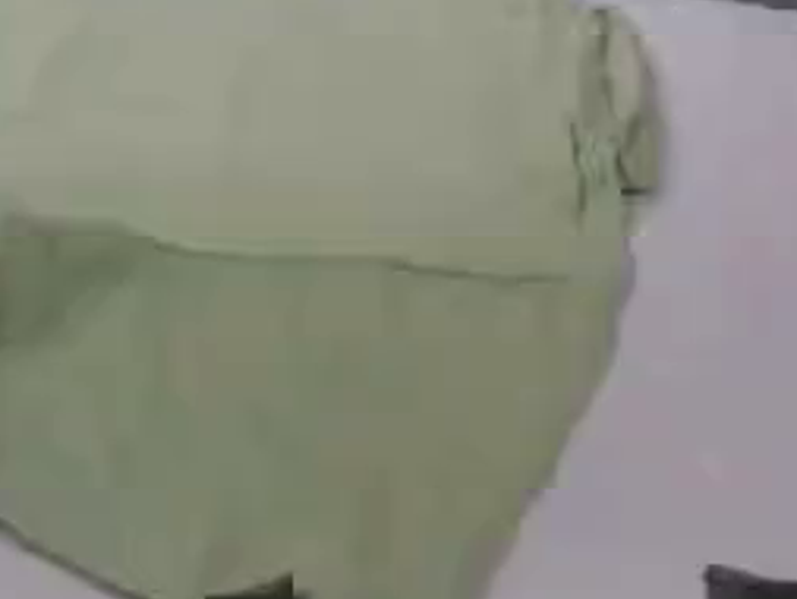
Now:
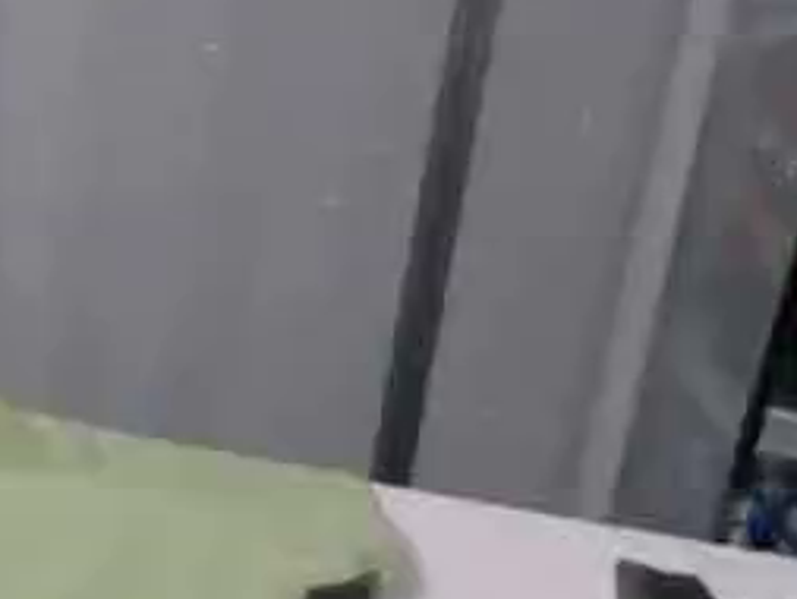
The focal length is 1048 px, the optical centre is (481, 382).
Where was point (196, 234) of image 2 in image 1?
out of view
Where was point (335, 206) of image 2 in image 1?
out of view
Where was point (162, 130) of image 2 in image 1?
out of view
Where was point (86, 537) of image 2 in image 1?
out of view
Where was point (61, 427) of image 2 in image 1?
out of view
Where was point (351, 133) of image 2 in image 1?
out of view
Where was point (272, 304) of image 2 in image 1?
out of view
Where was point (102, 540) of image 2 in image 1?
out of view
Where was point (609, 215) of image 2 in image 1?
out of view
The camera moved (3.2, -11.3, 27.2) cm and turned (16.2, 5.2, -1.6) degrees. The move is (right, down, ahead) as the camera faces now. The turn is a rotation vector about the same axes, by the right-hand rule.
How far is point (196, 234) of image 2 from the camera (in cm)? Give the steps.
In image 1: out of view, so can't triangulate
Depth ~ 150.3 cm
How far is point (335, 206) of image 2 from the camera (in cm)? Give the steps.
In image 1: out of view, so can't triangulate
Depth ~ 149.0 cm
